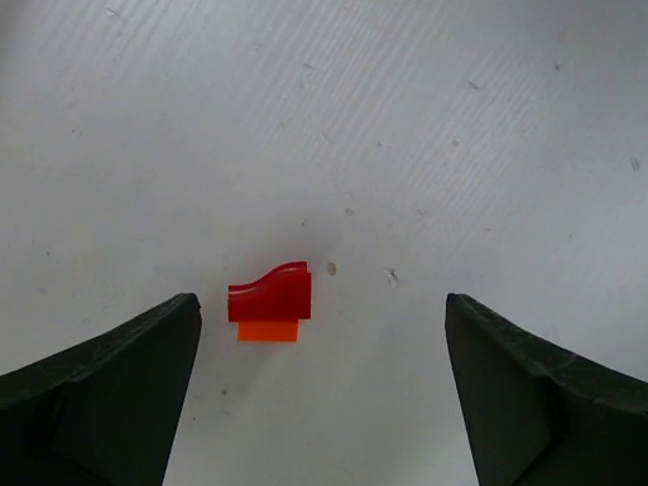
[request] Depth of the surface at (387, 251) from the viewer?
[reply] 207 mm
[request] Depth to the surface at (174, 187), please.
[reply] 187 mm
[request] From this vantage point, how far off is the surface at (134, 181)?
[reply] 184 mm
